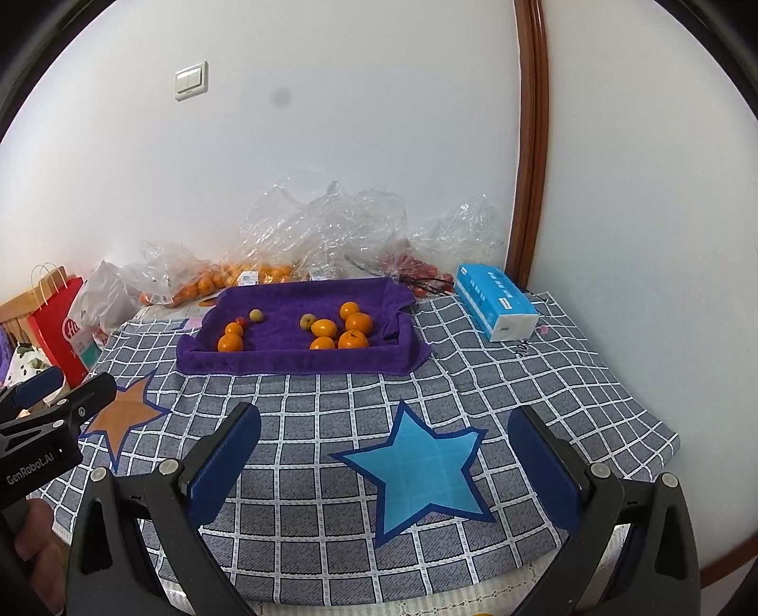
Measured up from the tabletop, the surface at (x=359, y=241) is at 3.7 inches.
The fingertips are 6.9 inches off the tabletop.
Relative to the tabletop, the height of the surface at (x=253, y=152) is 11.0 inches.
